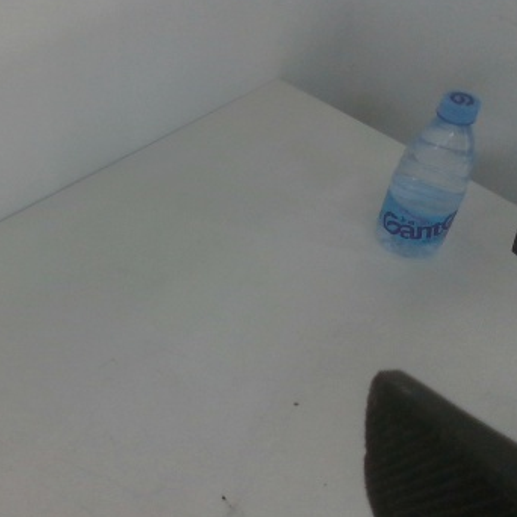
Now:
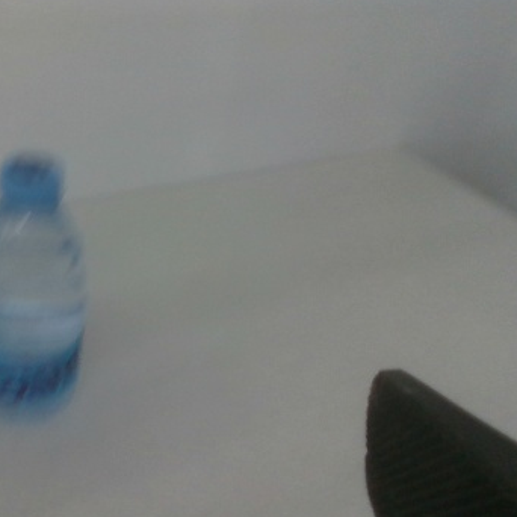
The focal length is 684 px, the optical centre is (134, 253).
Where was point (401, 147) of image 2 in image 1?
[287, 79]
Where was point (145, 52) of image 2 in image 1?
[42, 88]
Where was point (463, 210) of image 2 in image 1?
[344, 141]
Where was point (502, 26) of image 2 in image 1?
out of view
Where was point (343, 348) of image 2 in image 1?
[257, 310]
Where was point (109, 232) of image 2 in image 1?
[51, 245]
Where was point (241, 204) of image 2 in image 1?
[156, 185]
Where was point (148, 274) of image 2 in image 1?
[92, 280]
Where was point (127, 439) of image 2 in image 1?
[105, 437]
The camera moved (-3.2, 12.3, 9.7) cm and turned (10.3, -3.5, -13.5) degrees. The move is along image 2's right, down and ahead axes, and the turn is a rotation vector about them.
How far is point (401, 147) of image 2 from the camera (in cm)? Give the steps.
Same point in image 1: (287, 79)
Lens distortion: small
Corrected for the turn = (287, 79) rotated by (-10.3, 3.5, 13.5) degrees = (349, 247)
Parallax in y = 247 - 147 = 100 px
Pixels from centre = 247 - 253 = -6 px
Depth = (focal length · move down - pixels from centre · move ahead) / parallax = (684 · 12.3 - (-6) · 9.7) / 100 = (8413.2 - (-58.2)) / 100 = 8471.4 / 100 = 84.7 cm
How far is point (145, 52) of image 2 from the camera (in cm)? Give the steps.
Same point in image 1: (42, 88)
Lens distortion: small
Corrected for the turn = (42, 88) rotated by (-10.3, 3.5, 13.5) degrees = (111, 202)
Parallax in y = 202 - 52 = 150 px
Pixels from centre = 202 - 253 = -51 px
Depth = (focal length · move down - pixels from centre · move ahead) / parallax = (684 · 12.3 - (-51) · 9.7) / 150 = (8413.2 - (-494.7)) / 150 = 8907.9 / 150 = 59.4 cm
